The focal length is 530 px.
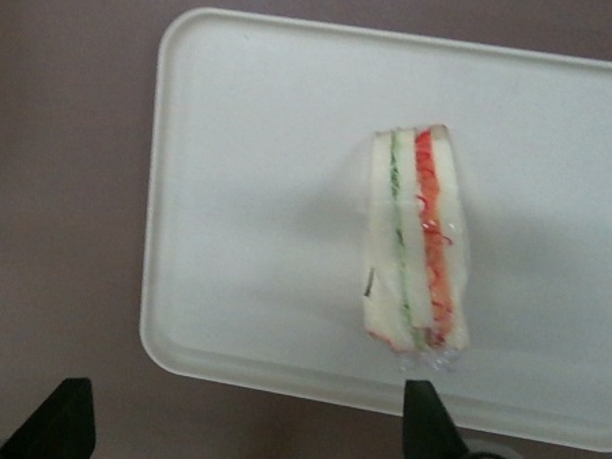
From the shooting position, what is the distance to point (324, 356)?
0.400m

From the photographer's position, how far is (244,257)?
385 millimetres

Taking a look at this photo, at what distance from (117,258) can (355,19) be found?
9.54 inches

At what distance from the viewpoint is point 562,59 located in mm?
328

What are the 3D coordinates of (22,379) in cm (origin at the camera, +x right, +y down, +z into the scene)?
(-23.5, 12.5, 43.2)

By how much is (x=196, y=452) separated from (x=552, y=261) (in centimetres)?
31.4

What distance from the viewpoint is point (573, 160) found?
1.132ft

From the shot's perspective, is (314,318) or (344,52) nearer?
(344,52)

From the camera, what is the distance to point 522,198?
35.5cm

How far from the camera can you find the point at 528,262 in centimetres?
36.5

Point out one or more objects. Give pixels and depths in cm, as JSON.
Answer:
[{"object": "tray", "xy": [261, 184], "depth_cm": 37.0}, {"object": "sandwich", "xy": [414, 241], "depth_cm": 31.9}]

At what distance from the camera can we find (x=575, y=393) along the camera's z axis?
0.387 metres

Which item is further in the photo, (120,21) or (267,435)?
(267,435)

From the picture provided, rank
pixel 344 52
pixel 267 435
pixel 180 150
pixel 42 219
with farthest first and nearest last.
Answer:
pixel 267 435 → pixel 42 219 → pixel 180 150 → pixel 344 52

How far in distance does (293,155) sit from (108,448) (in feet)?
0.967

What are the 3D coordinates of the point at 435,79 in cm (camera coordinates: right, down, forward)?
(8.4, -9.7, 34.0)

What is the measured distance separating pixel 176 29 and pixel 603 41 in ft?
0.888

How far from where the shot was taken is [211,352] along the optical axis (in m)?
0.408
